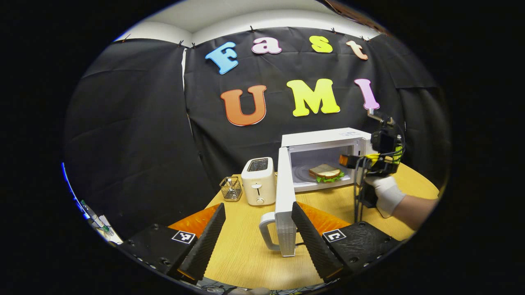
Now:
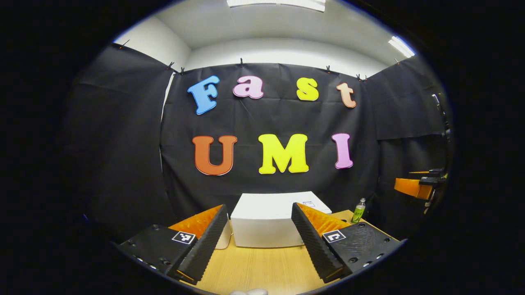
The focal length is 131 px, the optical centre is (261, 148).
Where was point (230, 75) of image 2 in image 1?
[245, 39]
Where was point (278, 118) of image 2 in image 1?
[301, 66]
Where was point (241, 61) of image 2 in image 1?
[251, 28]
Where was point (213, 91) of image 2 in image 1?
[232, 53]
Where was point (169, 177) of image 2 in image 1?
[200, 139]
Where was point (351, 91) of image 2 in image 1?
[360, 47]
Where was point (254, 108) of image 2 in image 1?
[276, 61]
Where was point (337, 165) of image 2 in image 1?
[365, 106]
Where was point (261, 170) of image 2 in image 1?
[295, 113]
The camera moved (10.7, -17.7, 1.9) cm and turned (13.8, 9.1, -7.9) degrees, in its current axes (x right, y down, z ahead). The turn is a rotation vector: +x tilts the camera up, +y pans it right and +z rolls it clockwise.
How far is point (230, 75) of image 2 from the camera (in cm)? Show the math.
Match in image 1: (245, 39)
Lens distortion: too large to triangulate
Depth ~ 84.3 cm
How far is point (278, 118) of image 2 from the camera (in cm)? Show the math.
Match in image 1: (301, 66)
Lens distortion: too large to triangulate
Depth ~ 85.6 cm
